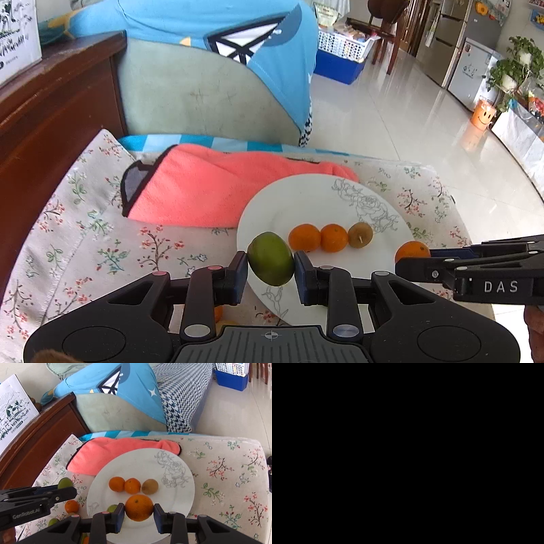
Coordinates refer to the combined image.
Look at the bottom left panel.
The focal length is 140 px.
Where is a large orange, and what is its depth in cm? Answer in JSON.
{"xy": [139, 507], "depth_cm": 13.5}
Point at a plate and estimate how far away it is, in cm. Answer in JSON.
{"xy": [144, 462], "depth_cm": 29.7}
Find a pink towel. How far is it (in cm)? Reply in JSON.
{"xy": [110, 452], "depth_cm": 33.7}
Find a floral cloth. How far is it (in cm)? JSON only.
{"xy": [225, 468], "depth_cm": 23.6}
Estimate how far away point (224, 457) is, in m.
0.250
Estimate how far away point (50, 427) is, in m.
0.386
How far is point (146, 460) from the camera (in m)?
0.297
